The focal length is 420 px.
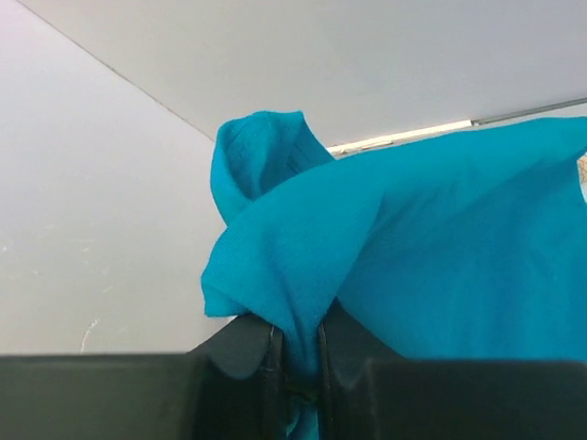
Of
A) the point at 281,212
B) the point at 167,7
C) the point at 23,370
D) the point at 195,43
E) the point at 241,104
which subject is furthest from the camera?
the point at 241,104

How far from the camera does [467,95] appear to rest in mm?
319

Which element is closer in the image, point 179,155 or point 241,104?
point 241,104

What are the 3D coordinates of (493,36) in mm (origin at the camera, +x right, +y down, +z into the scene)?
(128, -117, 265)

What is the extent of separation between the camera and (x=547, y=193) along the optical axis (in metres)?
0.218

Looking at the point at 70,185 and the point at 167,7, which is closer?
the point at 167,7

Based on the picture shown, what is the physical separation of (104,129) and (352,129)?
222 mm

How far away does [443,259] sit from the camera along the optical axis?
205 millimetres

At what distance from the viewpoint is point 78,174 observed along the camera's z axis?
13.86 inches

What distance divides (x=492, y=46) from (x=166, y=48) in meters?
0.245

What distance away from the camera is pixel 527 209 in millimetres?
215

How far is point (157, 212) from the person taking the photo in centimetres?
40.5

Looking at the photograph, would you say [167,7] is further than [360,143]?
No

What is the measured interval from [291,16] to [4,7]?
221 millimetres

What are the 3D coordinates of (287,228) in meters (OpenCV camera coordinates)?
(-0.002, 0.002, 0.112)

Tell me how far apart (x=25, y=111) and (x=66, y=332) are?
0.577 feet

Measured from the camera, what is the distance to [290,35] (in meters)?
0.302

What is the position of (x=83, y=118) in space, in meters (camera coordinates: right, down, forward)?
(-0.178, -0.086, 0.359)

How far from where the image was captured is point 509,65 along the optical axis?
284 mm

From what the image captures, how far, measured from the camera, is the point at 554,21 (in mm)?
246

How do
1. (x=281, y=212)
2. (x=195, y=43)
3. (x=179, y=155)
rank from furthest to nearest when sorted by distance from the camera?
(x=179, y=155) → (x=195, y=43) → (x=281, y=212)

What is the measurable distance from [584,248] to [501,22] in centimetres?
14.8

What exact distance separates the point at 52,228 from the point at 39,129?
7.9cm
